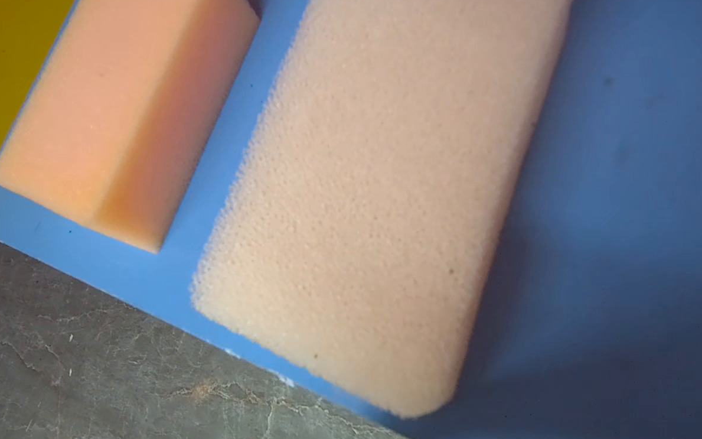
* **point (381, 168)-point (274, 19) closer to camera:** point (381, 168)
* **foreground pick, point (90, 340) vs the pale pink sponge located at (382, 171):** the pale pink sponge located at (382, 171)
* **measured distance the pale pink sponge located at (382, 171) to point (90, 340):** 14.0 inches
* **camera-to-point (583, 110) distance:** 4.5 inches
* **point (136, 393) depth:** 11.8 inches
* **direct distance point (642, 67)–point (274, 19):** 5.0 inches
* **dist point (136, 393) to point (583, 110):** 13.3 inches
